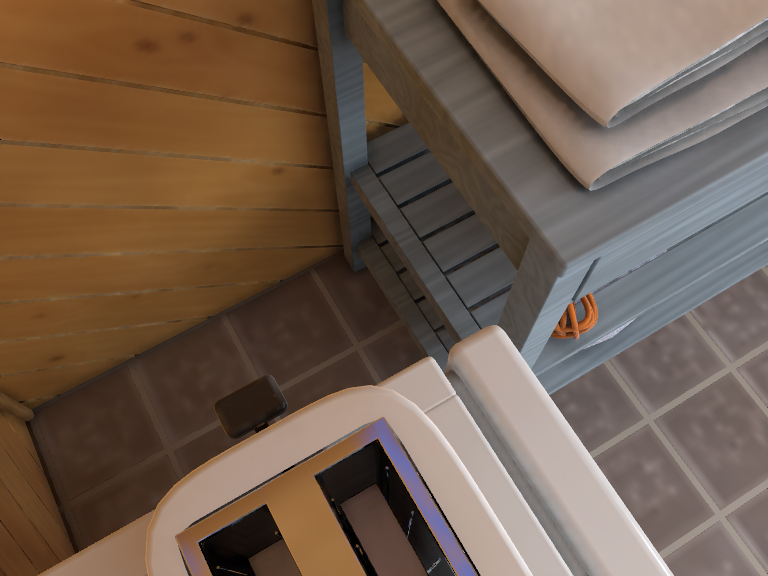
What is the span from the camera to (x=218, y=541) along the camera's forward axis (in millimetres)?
330

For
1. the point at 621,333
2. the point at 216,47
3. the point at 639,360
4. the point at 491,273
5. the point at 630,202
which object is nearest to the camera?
the point at 630,202

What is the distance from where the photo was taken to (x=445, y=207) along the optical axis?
1.167 meters

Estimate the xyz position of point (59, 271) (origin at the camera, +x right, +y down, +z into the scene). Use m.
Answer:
(-0.498, -0.025, 1.117)

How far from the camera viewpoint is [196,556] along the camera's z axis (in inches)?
12.12

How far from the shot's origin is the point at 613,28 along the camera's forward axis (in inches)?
23.76

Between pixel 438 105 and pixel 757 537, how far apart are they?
3.618ft

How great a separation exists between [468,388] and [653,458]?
3.110ft

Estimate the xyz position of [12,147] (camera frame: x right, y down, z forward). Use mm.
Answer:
(-446, -169, 874)

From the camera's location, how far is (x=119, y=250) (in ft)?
3.782

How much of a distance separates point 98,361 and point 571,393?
92.4cm

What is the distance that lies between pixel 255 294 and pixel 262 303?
2.6cm

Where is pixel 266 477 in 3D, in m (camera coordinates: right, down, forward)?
(-0.052, 0.084, 0.322)

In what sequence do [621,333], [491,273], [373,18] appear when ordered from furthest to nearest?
[621,333] > [491,273] > [373,18]

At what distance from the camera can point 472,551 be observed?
309 millimetres

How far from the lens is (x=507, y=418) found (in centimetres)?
55.4

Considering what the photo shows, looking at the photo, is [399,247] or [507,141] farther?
[399,247]

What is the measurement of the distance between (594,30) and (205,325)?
3.559 feet

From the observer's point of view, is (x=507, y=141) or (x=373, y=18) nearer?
(x=507, y=141)

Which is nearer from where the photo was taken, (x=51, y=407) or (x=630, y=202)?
(x=630, y=202)

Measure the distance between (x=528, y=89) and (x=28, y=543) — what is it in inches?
40.79

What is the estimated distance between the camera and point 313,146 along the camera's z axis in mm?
1196

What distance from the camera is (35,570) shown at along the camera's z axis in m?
1.123
